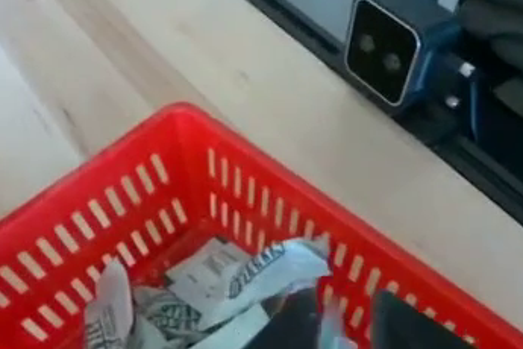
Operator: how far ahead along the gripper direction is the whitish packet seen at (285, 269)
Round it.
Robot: 5 centimetres
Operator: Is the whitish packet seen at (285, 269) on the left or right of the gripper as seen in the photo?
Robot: Left
